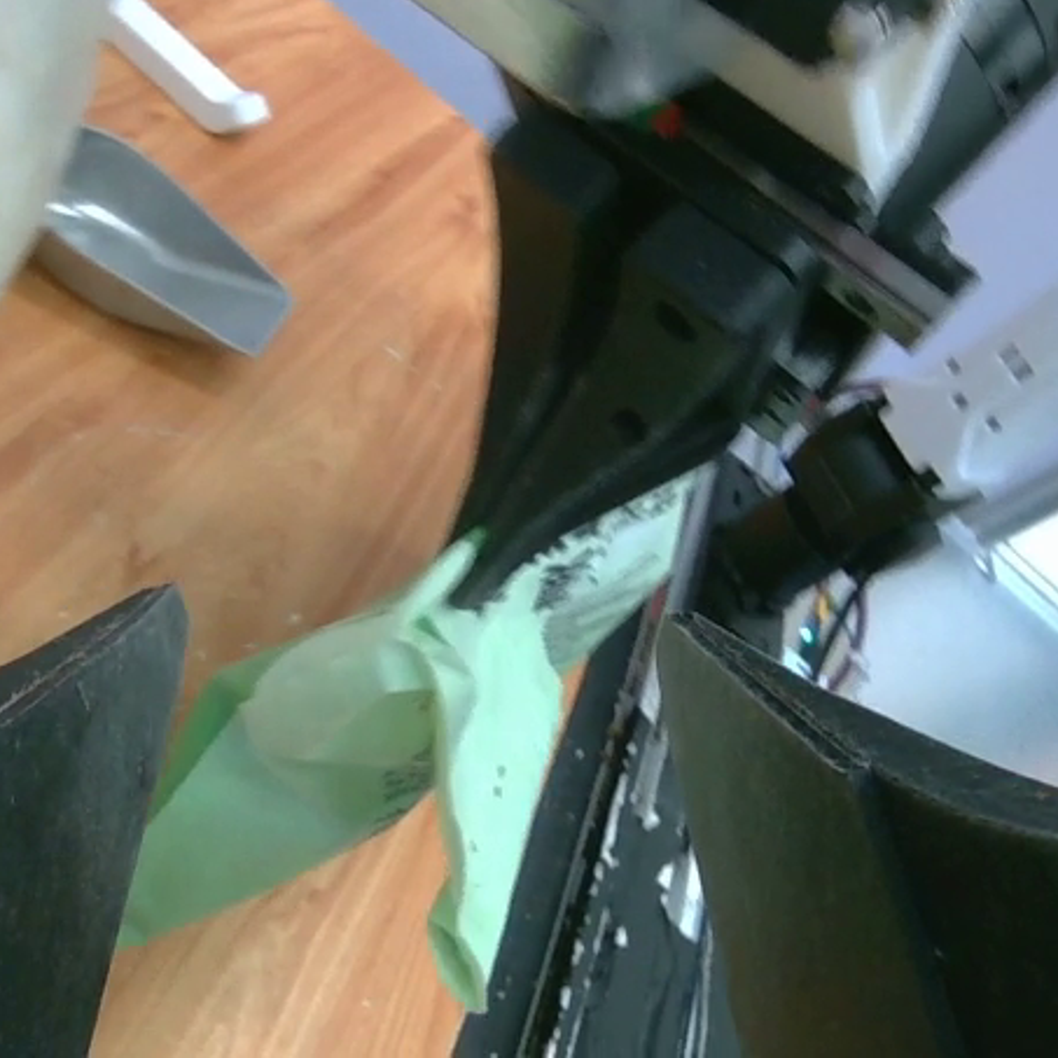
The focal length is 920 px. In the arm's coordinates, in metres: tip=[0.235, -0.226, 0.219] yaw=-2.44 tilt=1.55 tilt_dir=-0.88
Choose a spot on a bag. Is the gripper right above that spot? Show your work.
Bag: at (363, 755)
Going straight down, the gripper lands at: (270, 758)
Gap right in the picture ~ 0.017 m
Gap up in the picture ~ 0.000 m
Picture right, in the arm's axes = (cos(yaw), sin(yaw)) = (cos(-2.44), sin(-2.44)) = (-0.764, -0.645)
Picture up, in the arm's axes = (-sin(yaw), cos(yaw)) = (0.645, -0.764)
Move = gap right * picture right + gap up * picture up = 0.017 * (-0.764, -0.645) + 0.000 * (0.645, -0.764) = (-0.013, -0.011) m
Goal = tip + move = (0.235, -0.226) + (-0.013, -0.011) = (0.222, -0.237) m
Length of the move = sqrt((-0.013)**2 + (-0.011)**2) = 0.017 m
Lined up (within 0.02 m)? 0.017 < 0.02, so yes
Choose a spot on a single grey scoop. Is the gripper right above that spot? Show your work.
Single grey scoop: at (164, 265)
Going straight down, the gripper lands at: (270, 758)
Gap right in the picture ~ -0.045 m
Gap up in the picture ~ 0.294 m
Picture right, in the arm's axes = (cos(yaw), sin(yaw)) = (cos(-2.44), sin(-2.44)) = (-0.764, -0.645)
Picture up, in the arm's axes = (-sin(yaw), cos(yaw)) = (0.645, -0.764)
Move = gap right * picture right + gap up * picture up = -0.045 * (-0.764, -0.645) + 0.294 * (0.645, -0.764) = (0.224, -0.196) m
Goal = tip + move = (0.235, -0.226) + (0.224, -0.196) = (0.459, -0.422) m
Length of the move = sqrt(0.224**2 + (-0.196)**2) = 0.298 m
Lined up (within 0.02 m)? 0.298 >= 0.02, so no
